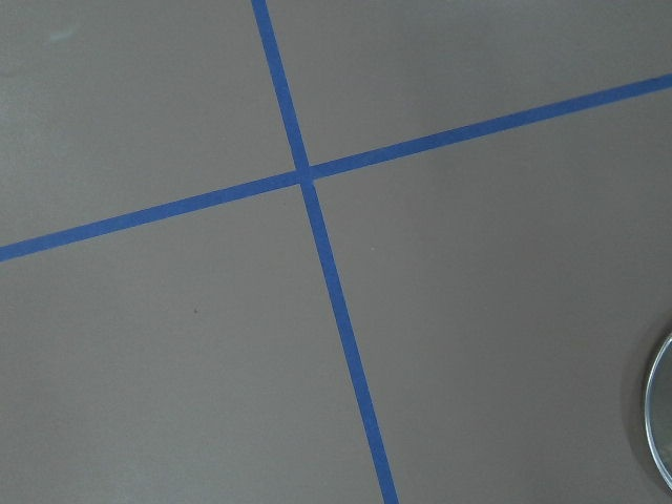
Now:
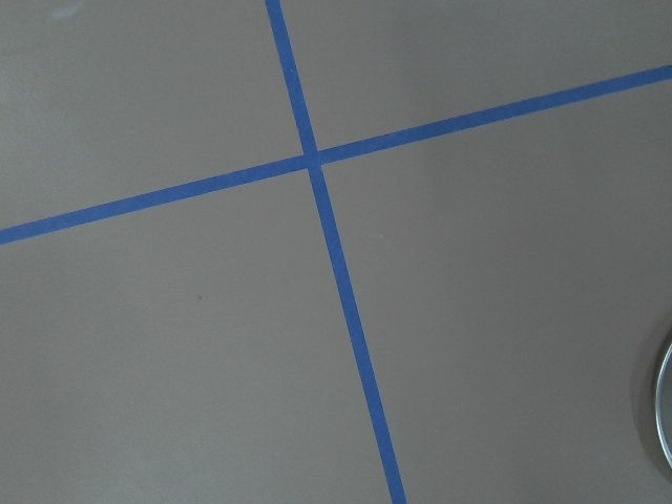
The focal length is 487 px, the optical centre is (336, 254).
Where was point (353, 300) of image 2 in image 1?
[346, 312]
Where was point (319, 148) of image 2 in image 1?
[311, 164]
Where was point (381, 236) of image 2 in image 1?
[373, 249]
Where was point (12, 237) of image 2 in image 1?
[11, 254]
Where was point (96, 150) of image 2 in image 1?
[93, 168]
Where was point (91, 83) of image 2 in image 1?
[88, 103]
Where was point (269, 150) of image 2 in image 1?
[262, 166]
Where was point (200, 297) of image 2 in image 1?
[195, 311]
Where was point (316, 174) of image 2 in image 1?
[308, 189]
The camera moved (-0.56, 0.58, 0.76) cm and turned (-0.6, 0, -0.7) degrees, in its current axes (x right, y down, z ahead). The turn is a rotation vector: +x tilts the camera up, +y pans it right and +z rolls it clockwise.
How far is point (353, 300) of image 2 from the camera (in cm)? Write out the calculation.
Match in image 1: (346, 312)
Lens distortion: small
With the camera's turn undone = (346, 312) rotated by (0.6, 0, 0.7) degrees = (345, 307)
Parallax in x = 345 - 353 = -8 px, too small to triangulate
Depth ≈ 34.4 cm
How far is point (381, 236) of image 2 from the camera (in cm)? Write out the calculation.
Match in image 1: (373, 249)
Lens distortion: small
With the camera's turn undone = (373, 249) rotated by (0.6, 0, 0.7) degrees = (373, 244)
Parallax in x = 373 - 381 = -8 px, too small to triangulate
Depth ≈ 34.5 cm
